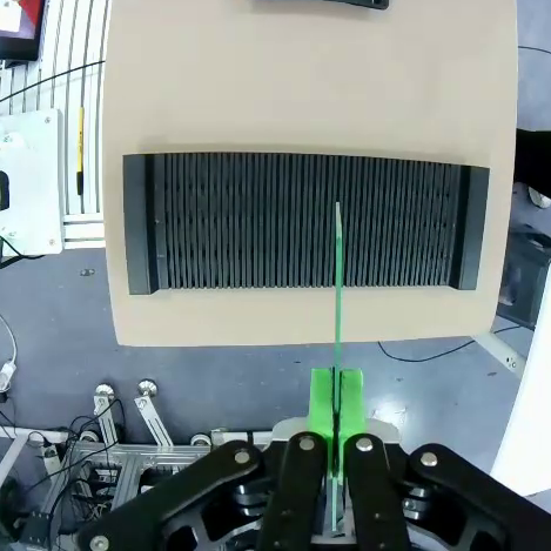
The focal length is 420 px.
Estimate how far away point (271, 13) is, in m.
0.47
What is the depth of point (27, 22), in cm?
47.5
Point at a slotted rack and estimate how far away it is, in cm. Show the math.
Location: (222, 222)
Edges: (307, 154), (307, 287)
Apparent size = 287 − 154 = 133 px
Physical size ≈ 17.8 cm
Depth = focal length × physical size / apparent size = 420 × 17.8 / 133 = 56.2 cm
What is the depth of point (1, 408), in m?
1.43
